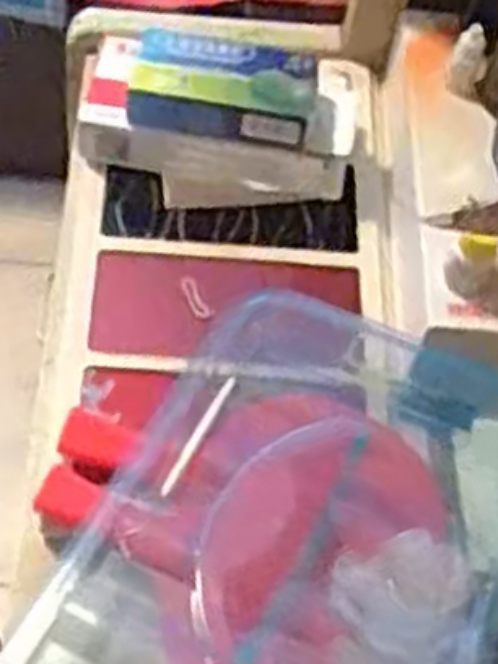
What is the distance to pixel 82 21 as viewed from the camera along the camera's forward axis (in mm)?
937

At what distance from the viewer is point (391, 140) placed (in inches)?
35.45

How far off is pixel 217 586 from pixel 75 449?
0.416ft

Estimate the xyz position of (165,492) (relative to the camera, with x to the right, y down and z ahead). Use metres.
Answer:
(-0.048, 0.091, 0.665)

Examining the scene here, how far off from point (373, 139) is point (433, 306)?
0.202m

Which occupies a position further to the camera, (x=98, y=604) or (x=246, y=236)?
(x=246, y=236)

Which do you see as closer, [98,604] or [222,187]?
[98,604]

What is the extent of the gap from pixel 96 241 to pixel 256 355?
14.9 centimetres

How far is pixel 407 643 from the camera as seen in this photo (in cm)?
62.1

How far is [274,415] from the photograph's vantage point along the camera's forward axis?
716mm

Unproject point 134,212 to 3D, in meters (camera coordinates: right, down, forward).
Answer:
(-0.085, -0.089, 0.865)

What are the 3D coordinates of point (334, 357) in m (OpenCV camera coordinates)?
(0.054, 0.016, 0.748)

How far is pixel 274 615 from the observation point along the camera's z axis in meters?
0.638

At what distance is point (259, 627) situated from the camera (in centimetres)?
63.0

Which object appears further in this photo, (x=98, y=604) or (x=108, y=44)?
(x=108, y=44)

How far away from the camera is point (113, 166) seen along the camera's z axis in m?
0.844

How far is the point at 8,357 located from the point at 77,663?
1215mm

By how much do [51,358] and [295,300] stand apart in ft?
0.549

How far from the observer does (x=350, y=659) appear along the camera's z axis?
0.625m

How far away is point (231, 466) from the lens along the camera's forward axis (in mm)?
693

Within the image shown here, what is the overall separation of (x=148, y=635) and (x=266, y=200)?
33.7cm
